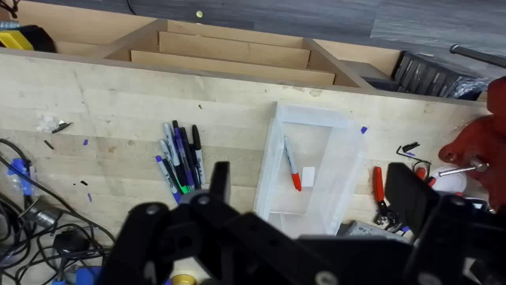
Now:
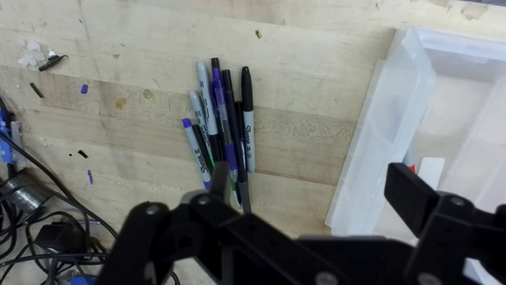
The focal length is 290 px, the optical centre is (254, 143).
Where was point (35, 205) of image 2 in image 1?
[52, 222]
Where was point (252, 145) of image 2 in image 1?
[202, 168]
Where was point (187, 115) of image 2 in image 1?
[158, 153]
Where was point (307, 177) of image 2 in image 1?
[238, 184]
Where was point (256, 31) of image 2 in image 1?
[199, 105]
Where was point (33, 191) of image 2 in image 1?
[48, 212]
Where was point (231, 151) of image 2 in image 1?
[189, 174]
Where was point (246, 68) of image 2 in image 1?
[194, 125]
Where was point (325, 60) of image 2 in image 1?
[241, 119]
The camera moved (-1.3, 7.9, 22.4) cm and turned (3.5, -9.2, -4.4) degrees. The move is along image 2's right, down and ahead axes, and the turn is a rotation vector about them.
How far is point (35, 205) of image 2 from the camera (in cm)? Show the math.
Match in image 1: (52, 222)
Lens distortion: small
Without the rotation = (52, 222) rotated by (-3.5, 9.2, 4.4) degrees = (107, 220)
Disparity in x = 107 - 35 = 72 px
Pixels from centre = 107 - 254 = -147 px
Depth = (focal length * move right - pixels from centre * move ahead) / disparity = (290 * (-1.3) - (-147) * 22.4) / 72 = (-377 - (-3292.8)) / 72 = 2915.8 / 72 = 40.5 cm
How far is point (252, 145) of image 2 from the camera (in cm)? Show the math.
Match in image 1: (202, 168)
Lens distortion: small
Without the rotation = (202, 168) rotated by (-3.5, 9.2, 4.4) degrees = (246, 183)
Disparity in y = 183 - 145 = 38 px
Pixels from centre = 183 - 143 = 40 px
Depth = (focal length * move down - pixels from centre * move ahead) / disparity = (290 * 7.9 - 40 * 22.4) / 38 = (2291 - 896) / 38 = 1395 / 38 = 36.7 cm
